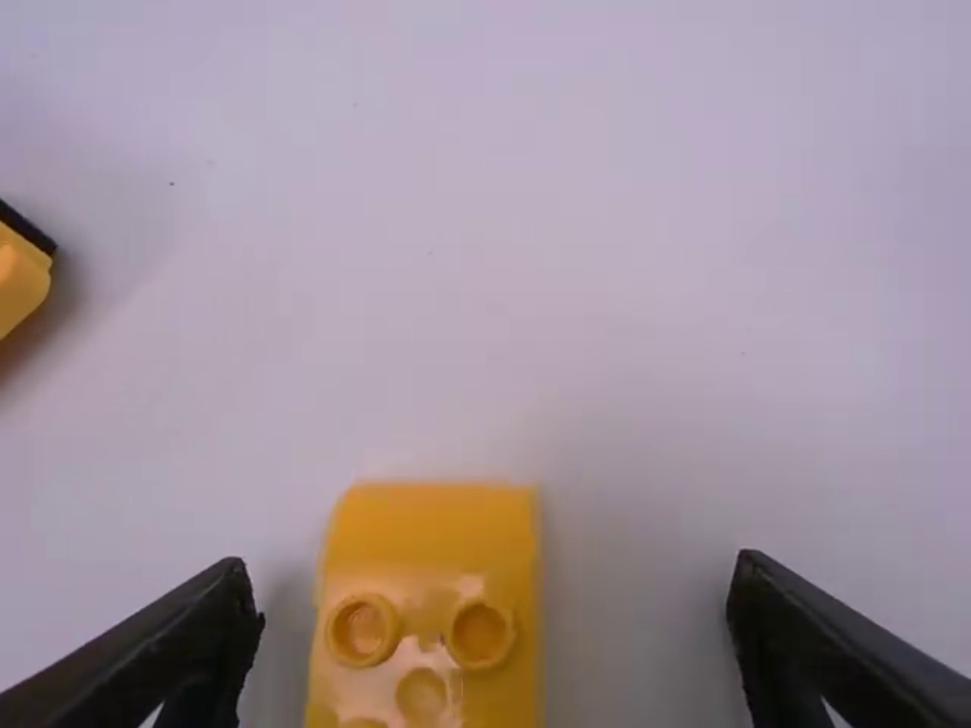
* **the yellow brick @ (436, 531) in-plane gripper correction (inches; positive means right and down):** -0.3, -0.5
